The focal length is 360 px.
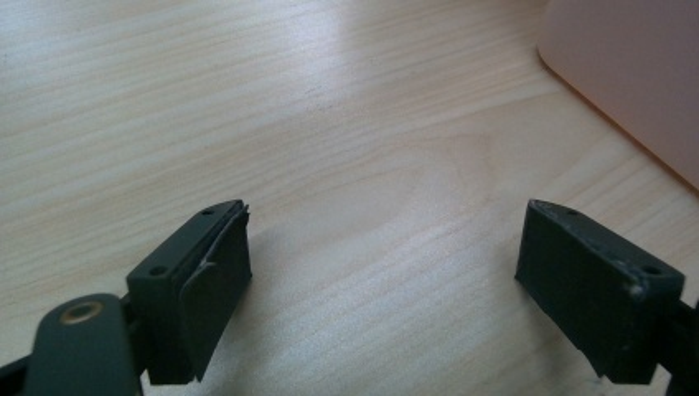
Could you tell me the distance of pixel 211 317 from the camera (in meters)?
0.069

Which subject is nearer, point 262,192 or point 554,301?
point 554,301

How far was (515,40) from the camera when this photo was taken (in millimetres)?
154

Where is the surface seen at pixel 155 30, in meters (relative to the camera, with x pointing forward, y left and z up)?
(0.155, 0.085, 0.073)

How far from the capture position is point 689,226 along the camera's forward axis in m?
0.112

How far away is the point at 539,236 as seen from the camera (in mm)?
83

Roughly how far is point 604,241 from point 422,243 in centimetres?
4.8

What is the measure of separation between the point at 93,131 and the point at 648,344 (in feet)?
0.545

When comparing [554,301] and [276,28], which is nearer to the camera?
[554,301]

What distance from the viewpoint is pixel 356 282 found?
10.3 centimetres

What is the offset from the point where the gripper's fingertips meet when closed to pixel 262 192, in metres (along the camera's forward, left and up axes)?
(0.003, 0.038, 0.009)

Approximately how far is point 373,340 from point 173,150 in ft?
0.300

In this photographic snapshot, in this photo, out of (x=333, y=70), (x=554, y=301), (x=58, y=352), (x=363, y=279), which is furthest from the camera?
(x=333, y=70)

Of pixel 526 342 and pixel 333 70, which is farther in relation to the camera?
pixel 333 70

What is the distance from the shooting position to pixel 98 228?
110 millimetres

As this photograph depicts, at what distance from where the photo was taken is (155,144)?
12.5 centimetres

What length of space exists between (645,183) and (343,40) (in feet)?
0.409

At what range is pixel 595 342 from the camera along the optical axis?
6.8 cm

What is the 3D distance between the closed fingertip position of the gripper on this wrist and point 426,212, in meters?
0.015

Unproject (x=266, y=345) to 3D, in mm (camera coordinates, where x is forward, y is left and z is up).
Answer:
(94, 22, -39)

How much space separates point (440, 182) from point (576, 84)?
0.228ft

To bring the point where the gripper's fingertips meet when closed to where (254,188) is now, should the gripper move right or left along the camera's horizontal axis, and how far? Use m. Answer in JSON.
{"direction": "left", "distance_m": 0.041}

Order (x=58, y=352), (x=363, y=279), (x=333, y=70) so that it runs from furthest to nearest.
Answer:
(x=333, y=70) → (x=363, y=279) → (x=58, y=352)

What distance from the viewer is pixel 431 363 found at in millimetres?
93

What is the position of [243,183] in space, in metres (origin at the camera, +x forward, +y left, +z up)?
(0.118, 0.035, 0.005)

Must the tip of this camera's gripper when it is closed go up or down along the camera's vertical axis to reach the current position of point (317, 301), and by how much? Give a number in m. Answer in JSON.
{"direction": "down", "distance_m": 0.021}

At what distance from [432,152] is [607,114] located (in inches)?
2.63
